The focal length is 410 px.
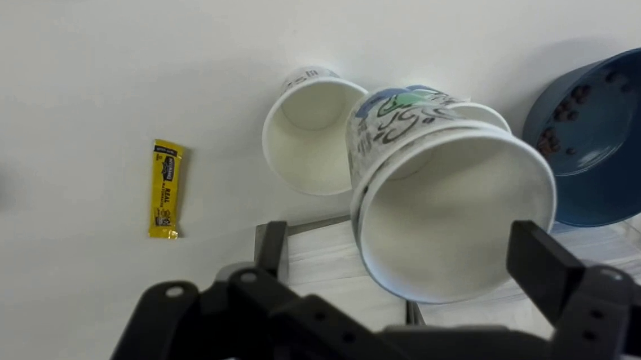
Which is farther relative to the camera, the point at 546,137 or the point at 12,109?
the point at 546,137

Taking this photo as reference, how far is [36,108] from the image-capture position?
36.6 centimetres

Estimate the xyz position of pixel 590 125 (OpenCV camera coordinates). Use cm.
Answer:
(28.0, -5.6, 42.8)

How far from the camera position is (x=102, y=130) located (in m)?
0.381

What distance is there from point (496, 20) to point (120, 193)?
1.283 feet

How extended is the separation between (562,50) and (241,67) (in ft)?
0.981

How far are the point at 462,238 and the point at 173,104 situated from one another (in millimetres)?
280

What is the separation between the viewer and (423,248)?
0.726 feet

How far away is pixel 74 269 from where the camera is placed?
449 millimetres

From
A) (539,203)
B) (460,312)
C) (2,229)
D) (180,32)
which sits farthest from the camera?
(2,229)

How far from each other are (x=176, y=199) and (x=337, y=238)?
166 millimetres

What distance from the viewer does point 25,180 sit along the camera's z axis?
396mm

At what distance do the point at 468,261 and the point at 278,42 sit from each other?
248 millimetres

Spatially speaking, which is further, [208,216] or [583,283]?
[208,216]

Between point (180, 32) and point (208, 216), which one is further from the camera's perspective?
point (208, 216)

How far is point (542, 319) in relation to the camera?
0.395m

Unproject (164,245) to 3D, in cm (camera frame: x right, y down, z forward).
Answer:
(-16.8, 7.1, 44.6)

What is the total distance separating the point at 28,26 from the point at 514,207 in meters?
0.382

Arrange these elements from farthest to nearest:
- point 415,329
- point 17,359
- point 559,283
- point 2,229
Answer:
point 17,359
point 2,229
point 559,283
point 415,329

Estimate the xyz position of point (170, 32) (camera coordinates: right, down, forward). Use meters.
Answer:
(-0.126, -0.123, 0.349)

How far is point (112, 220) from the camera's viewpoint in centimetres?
42.5

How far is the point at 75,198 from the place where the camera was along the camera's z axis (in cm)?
40.9

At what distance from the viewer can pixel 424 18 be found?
36.4 centimetres
